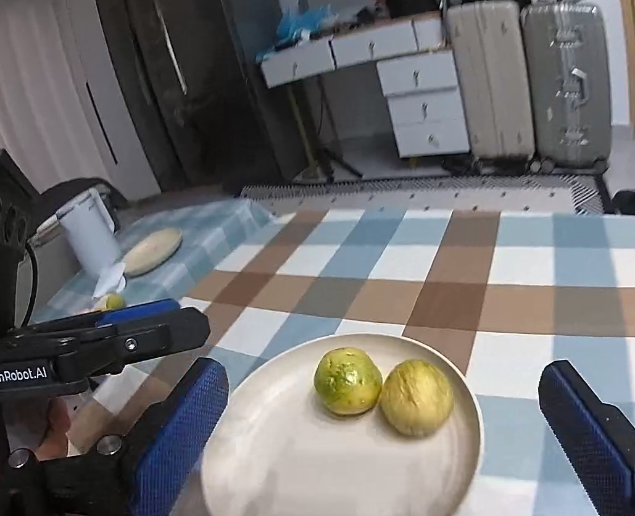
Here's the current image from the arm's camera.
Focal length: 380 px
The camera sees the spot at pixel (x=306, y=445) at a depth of 0.261 metres.
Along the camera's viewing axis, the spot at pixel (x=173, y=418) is 0.086 metres out.
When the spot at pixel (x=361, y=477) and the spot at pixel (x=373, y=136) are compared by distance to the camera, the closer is the spot at pixel (x=361, y=477).
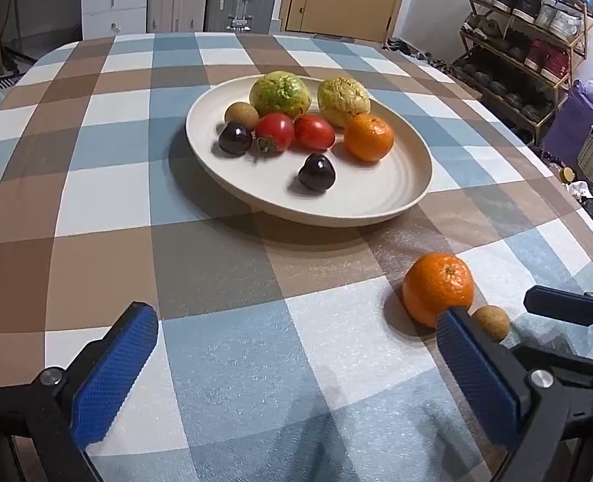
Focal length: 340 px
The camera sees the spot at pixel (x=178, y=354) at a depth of 0.151 metres.
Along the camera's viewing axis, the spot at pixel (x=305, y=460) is 0.129 metres out.
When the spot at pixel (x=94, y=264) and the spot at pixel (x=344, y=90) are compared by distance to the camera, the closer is the spot at pixel (x=94, y=264).
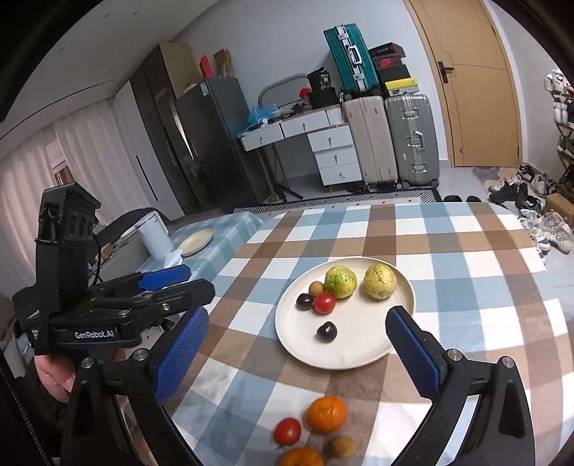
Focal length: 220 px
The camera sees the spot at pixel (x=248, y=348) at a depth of 0.311 metres.
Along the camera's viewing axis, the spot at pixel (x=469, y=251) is 0.313 metres out.
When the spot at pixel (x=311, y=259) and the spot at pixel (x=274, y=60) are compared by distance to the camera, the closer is the spot at pixel (x=311, y=259).
